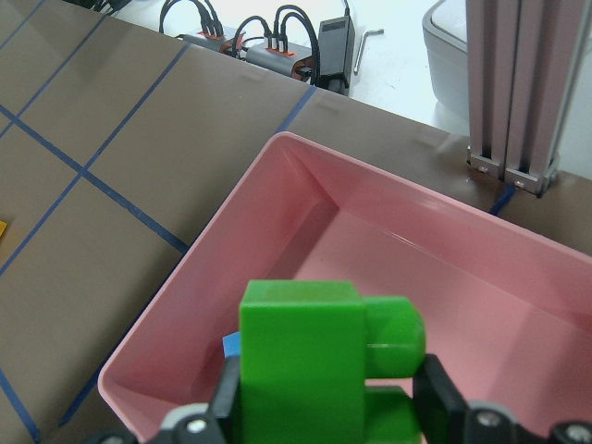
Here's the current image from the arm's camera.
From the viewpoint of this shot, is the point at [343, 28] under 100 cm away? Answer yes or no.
yes
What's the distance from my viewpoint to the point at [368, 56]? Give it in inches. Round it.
I'd say 23 in.
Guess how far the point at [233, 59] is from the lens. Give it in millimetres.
It's 578 mm away.
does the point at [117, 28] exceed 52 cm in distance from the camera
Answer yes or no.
yes
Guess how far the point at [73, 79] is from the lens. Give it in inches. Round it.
Looks like 28 in.
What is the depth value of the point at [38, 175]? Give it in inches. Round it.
Close to 25 in.
